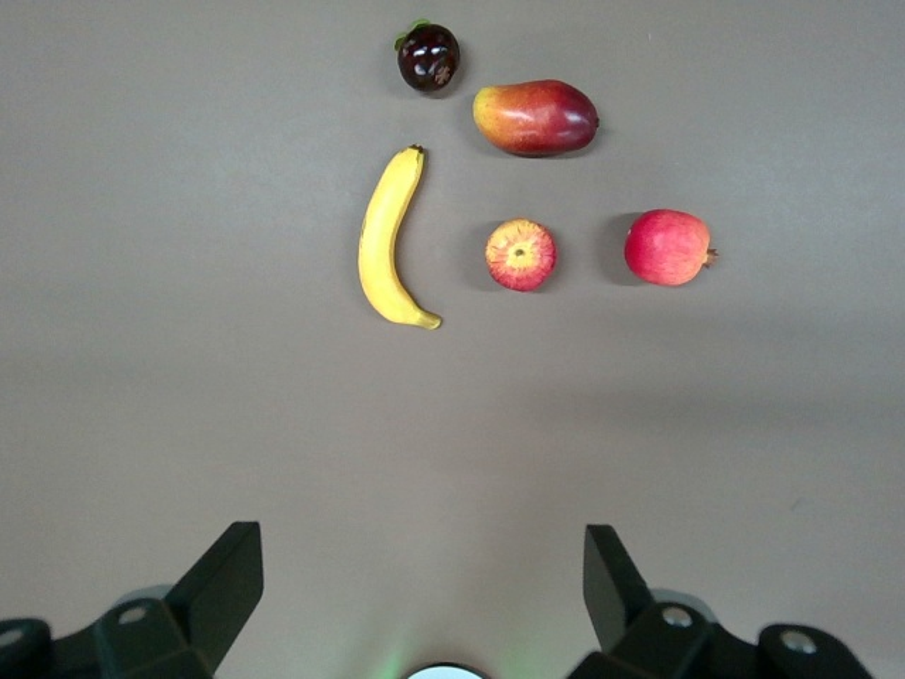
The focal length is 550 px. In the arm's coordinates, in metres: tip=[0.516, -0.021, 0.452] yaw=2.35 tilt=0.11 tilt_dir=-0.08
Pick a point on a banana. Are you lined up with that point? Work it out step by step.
Banana: pixel (388, 296)
Where the gripper would land: (481, 335)
Offset right in the picture ≈ -0.097 m
Offset up in the picture ≈ 0.048 m
Picture right, in the arm's axes = (cos(yaw), sin(yaw)) = (cos(2.35), sin(2.35)) = (-0.703, 0.711)
Picture up, in the arm's axes = (-sin(yaw), cos(yaw)) = (-0.711, -0.703)
Move = offset right × picture right + offset up × picture up = -0.097 × (-0.703, 0.711) + 0.048 × (-0.711, -0.703) = (0.034, -0.103) m
Goal = tip + move = (0.516, -0.021) + (0.034, -0.103) = (0.550, -0.124) m
Distance to move = √(0.034² + (-0.103)²) = 0.108 m
Lined up (within 0.02 m)? 0.108 ≥ 0.02, so no
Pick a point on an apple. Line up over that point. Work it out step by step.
Apple: pixel (519, 251)
Where the gripper would land: (481, 335)
Offset right in the picture ≈ 0.040 m
Offset up in the picture ≈ 0.092 m
Picture right, in the arm's axes = (cos(yaw), sin(yaw)) = (cos(2.35), sin(2.35)) = (-0.703, 0.711)
Picture up, in the arm's axes = (-sin(yaw), cos(yaw)) = (-0.711, -0.703)
Move = offset right × picture right + offset up × picture up = 0.040 × (-0.703, 0.711) + 0.092 × (-0.711, -0.703) = (-0.094, -0.036) m
Goal = tip + move = (0.516, -0.021) + (-0.094, -0.036) = (0.422, -0.057) m
Distance to move = √((-0.094)² + (-0.036)²) = 0.101 m
Lined up already (within 0.02 m)? 0.101 ≥ 0.02, so no
